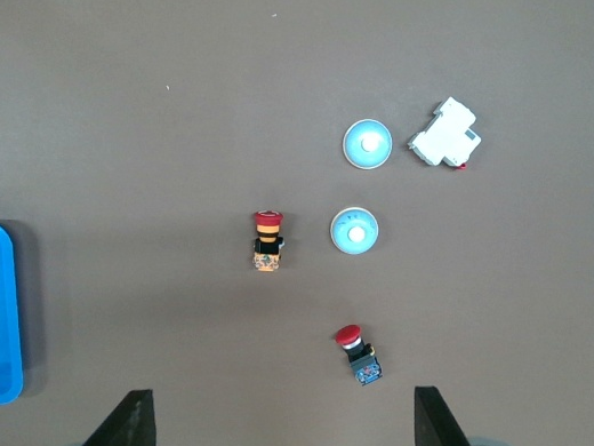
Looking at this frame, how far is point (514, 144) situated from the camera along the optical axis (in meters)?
0.58

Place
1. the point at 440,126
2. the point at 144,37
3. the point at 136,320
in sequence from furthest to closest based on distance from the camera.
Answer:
the point at 136,320, the point at 144,37, the point at 440,126

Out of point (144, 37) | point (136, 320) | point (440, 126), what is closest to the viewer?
point (440, 126)

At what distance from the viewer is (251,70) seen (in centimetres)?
58.3

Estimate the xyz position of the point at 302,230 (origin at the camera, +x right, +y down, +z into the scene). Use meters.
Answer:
(0.008, 0.010, 0.608)

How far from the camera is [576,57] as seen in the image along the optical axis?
55.8 centimetres

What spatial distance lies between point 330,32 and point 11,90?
0.43m

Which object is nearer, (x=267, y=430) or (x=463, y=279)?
(x=463, y=279)

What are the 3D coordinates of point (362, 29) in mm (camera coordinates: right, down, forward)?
(85, -248, 569)

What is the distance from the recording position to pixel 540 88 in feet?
1.85

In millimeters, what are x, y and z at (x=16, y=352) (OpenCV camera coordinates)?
(-389, 180, 618)

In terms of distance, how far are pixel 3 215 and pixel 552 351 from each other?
0.80 meters

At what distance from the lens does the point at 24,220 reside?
62.4 centimetres

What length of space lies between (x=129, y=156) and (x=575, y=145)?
596 mm

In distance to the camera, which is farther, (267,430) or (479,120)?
(267,430)

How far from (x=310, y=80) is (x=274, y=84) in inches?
1.83

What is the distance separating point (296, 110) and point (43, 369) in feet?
1.73

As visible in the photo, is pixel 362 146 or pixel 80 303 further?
pixel 80 303

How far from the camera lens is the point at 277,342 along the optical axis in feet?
2.07

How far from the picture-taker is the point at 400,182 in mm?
592

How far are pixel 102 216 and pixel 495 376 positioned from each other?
60.2 centimetres

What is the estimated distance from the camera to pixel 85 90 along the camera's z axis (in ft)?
1.96

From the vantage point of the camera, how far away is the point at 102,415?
0.66 meters
